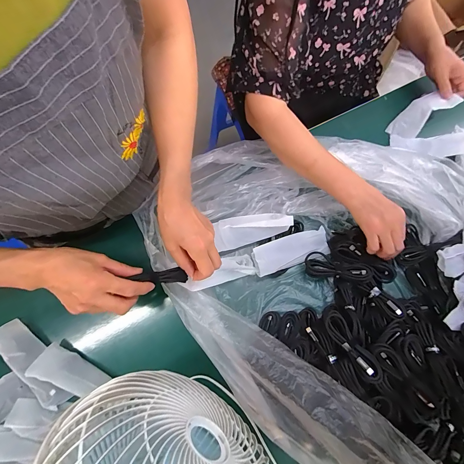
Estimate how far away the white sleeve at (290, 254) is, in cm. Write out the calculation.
Edge pixels: (253, 263), (326, 238)
Physical size ≈ 13.9 cm
Size in pixels = √((326 − 253)² + (263 − 238)²) = 77 px
Focal length ≈ 270 px
Depth = focal length × physical size ÷ size in pixels = 270 × 13.9 ÷ 77 = 48.7 cm
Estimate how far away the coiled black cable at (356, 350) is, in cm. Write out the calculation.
Edge pixels: (325, 310), (379, 383)
Physical size ≈ 13.5 cm
Size in pixels = √((379 − 325)² + (383 − 310)²) = 91 px
Depth = focal length × physical size ÷ size in pixels = 270 × 13.5 ÷ 91 = 40.1 cm
